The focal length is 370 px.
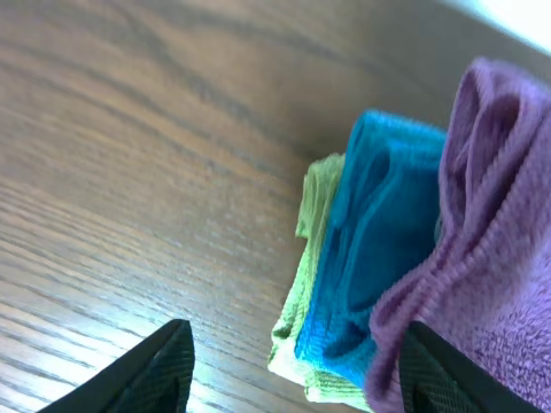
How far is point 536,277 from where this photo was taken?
0.368 feet

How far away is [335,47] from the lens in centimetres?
22.9

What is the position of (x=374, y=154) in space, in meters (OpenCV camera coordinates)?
(0.040, -0.021, 0.147)

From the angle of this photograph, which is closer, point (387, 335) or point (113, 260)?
point (387, 335)

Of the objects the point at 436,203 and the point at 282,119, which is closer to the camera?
the point at 436,203

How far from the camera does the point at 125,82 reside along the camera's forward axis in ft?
0.72

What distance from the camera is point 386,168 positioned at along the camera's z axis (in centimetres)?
14.4

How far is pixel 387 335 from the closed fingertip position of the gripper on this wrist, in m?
0.04

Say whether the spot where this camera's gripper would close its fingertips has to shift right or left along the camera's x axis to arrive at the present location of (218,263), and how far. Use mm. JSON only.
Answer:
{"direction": "left", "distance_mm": 36}

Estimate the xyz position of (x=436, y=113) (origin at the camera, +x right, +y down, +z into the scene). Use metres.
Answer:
(0.101, -0.059, 0.229)

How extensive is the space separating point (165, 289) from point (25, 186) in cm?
9.6

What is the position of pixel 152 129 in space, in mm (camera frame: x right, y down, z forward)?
(-70, -44, 217)

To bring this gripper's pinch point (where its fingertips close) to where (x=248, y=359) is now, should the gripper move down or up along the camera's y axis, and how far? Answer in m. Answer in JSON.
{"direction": "down", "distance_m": 0.053}

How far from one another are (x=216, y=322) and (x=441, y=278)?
5.42 inches

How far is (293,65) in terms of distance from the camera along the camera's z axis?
0.740ft

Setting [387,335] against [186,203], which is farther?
[186,203]

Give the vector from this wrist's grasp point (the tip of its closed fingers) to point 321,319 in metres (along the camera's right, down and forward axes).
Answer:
(0.016, 0.013, 0.058)

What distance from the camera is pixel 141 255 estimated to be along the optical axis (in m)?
0.21

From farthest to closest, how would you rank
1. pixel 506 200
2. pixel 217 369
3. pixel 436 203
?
pixel 217 369 → pixel 436 203 → pixel 506 200

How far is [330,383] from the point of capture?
16.5cm

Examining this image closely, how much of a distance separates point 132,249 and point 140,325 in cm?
4.2

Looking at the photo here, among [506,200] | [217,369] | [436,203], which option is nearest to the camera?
[506,200]

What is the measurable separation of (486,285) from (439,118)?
0.15 m

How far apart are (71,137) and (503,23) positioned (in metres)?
0.28

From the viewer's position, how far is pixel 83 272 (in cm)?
20.9

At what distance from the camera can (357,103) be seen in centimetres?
22.6
